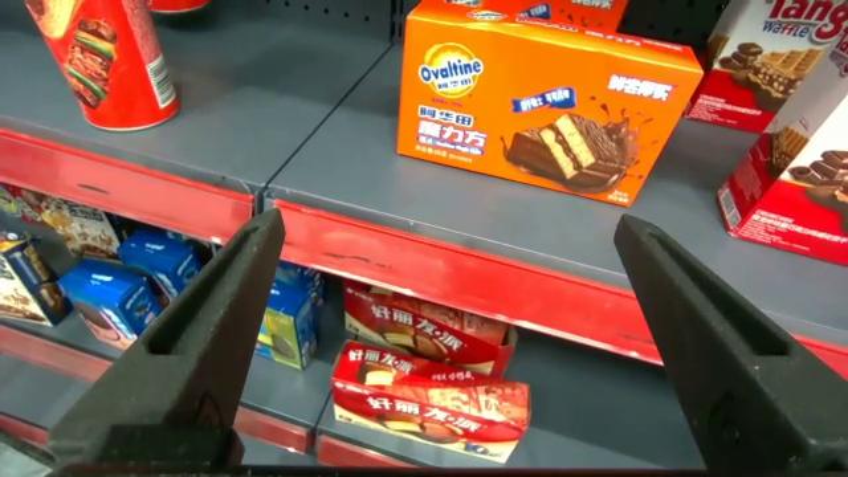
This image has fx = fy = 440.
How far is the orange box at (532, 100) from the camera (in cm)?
28.4
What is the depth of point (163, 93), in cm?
33.3
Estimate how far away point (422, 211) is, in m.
0.297
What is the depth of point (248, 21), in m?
0.507
